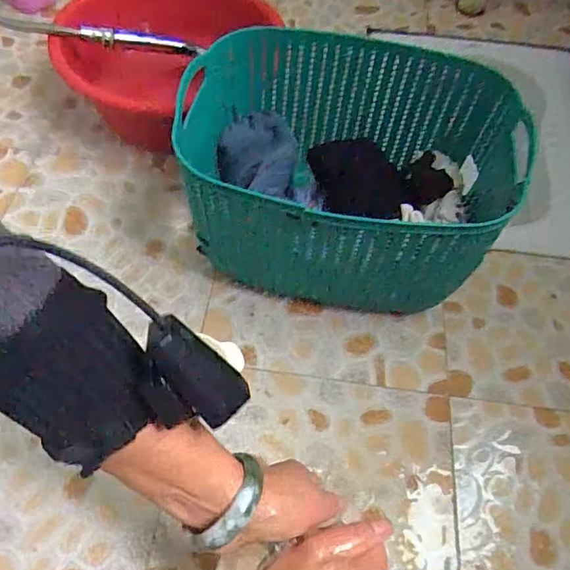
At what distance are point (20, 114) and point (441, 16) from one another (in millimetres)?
849

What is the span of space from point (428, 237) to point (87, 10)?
73.6 cm

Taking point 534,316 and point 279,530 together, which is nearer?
point 279,530

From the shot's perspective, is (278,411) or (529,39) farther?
(529,39)

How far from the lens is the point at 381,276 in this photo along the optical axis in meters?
0.57

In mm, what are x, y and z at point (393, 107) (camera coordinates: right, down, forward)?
(147, -239, 696)

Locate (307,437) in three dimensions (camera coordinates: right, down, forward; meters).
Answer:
(0.025, 0.168, 0.570)

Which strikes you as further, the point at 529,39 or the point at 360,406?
the point at 529,39

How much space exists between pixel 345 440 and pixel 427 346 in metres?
0.16

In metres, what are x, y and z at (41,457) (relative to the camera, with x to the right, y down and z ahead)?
(-0.250, 0.177, 0.530)

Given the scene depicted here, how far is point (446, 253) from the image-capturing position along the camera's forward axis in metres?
0.52

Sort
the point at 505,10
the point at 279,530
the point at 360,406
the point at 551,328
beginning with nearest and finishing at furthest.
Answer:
the point at 279,530 → the point at 360,406 → the point at 551,328 → the point at 505,10

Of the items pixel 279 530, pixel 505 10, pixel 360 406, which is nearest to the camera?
pixel 279 530

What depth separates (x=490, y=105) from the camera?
0.65 metres

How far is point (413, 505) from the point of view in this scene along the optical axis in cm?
53.3

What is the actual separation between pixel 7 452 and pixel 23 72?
60.3cm

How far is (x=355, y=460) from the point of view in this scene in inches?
21.84

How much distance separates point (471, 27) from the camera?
107.5 cm

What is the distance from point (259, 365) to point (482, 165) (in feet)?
1.26

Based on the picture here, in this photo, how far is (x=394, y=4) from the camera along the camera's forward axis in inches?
42.50

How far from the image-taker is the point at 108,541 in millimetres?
501

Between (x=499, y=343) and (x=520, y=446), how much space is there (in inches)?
5.08

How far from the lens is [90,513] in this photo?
0.51m
